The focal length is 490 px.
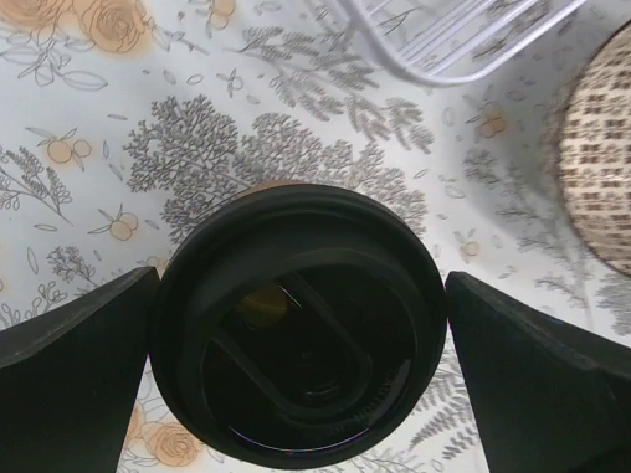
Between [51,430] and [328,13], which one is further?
[328,13]

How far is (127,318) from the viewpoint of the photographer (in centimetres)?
12.6

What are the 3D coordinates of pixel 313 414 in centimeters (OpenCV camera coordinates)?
(-0.1, 5.2, 14.4)

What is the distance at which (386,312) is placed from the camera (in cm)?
13.8

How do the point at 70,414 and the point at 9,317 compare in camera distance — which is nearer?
the point at 70,414

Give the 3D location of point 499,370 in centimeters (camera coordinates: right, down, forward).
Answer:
(4.2, 3.1, 11.2)

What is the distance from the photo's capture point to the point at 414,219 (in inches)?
10.04

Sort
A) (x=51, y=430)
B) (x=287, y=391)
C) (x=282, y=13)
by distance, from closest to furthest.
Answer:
(x=51, y=430) → (x=287, y=391) → (x=282, y=13)

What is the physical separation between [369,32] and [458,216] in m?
0.104

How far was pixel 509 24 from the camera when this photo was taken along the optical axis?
23.9 cm

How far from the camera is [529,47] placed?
0.796 ft

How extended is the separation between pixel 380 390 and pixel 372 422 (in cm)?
1.1

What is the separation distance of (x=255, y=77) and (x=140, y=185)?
0.255ft

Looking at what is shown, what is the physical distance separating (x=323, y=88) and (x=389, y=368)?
5.75 inches

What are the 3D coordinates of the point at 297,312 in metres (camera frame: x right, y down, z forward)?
(-0.005, 0.021, 0.138)

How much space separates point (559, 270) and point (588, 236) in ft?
0.226

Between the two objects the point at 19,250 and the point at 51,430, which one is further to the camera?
the point at 19,250

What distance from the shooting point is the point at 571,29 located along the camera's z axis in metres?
0.243

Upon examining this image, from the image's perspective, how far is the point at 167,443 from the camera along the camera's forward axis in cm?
26.8

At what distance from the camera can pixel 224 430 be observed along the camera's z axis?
137mm

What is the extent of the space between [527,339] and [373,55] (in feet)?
0.583

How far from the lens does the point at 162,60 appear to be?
0.229m

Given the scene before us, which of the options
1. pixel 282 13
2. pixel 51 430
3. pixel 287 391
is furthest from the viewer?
pixel 282 13
